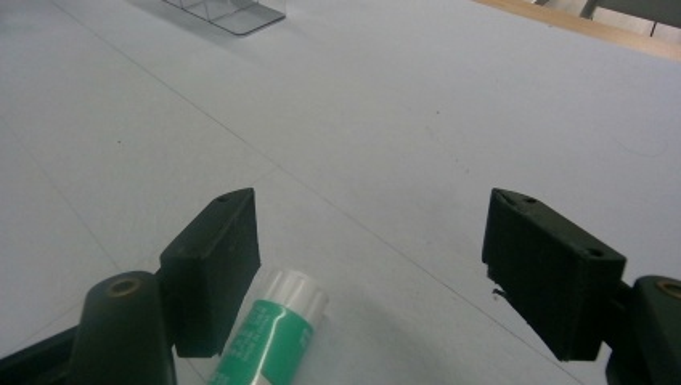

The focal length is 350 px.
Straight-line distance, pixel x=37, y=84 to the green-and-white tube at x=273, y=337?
My estimate is 26.7 cm.
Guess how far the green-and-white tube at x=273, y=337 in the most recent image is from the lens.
I'd say 11.8 cm.
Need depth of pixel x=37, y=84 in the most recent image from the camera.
The camera is 24.9 cm from pixel x=37, y=84 in the most recent image.
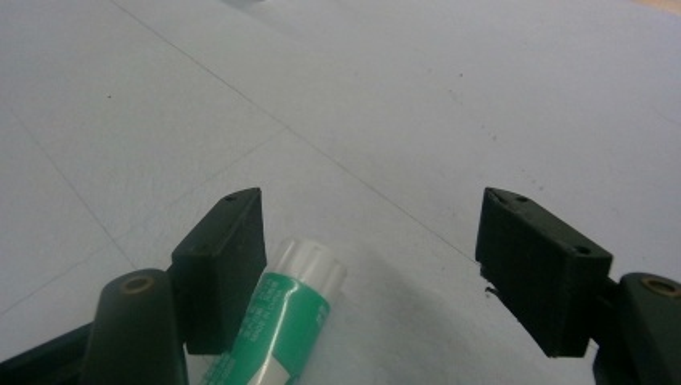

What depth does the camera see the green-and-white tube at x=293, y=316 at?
10.3 cm from the camera.
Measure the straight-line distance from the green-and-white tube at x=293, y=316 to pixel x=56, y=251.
Close to 10.4 cm.
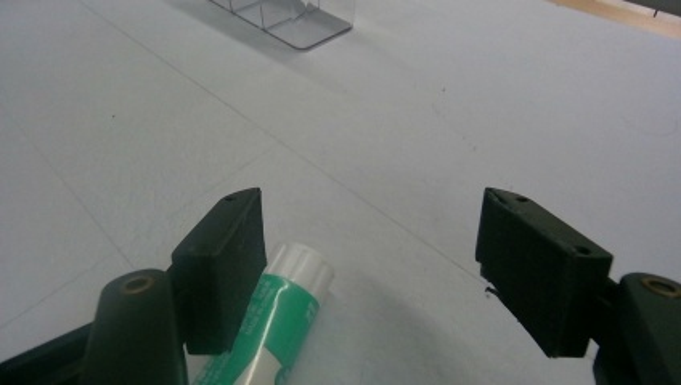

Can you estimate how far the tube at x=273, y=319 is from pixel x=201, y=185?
I get 9.0 cm.
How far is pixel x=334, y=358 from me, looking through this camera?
Its depth is about 12.7 cm.
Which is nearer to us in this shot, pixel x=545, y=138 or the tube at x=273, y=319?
The tube at x=273, y=319.
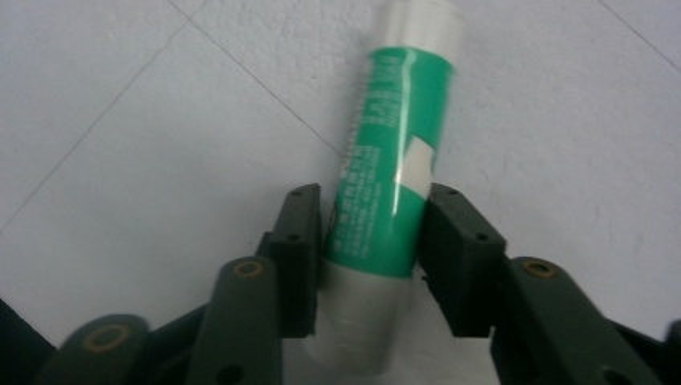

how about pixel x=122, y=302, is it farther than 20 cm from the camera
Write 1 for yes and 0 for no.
0
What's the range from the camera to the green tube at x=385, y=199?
Roughly 8.0 cm.
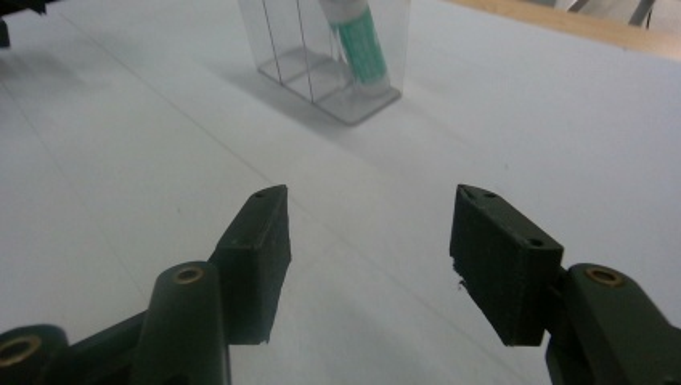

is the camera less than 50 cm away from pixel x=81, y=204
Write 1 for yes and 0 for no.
1
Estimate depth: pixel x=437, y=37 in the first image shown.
Pixel x=437, y=37 in the first image shown sits about 31.1 cm away.
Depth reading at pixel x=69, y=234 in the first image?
16.8 cm from the camera.
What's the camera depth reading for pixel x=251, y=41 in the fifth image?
That's 29.0 cm.
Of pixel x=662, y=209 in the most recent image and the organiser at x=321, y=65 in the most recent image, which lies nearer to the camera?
Pixel x=662, y=209 in the most recent image, I think.
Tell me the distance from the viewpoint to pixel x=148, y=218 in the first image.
The camera is 17.5 cm from pixel x=148, y=218 in the first image.
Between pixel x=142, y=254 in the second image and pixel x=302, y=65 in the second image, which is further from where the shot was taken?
Pixel x=302, y=65 in the second image is farther.
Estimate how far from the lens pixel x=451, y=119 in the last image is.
It's 25.1 cm away.
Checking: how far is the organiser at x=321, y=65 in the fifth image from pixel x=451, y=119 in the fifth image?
~10.1 cm
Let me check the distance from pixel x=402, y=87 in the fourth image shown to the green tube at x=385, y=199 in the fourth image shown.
My estimate is 2.6 cm.
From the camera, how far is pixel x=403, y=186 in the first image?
About 19.4 cm from the camera.
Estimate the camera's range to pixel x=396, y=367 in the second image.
That's 11.7 cm.
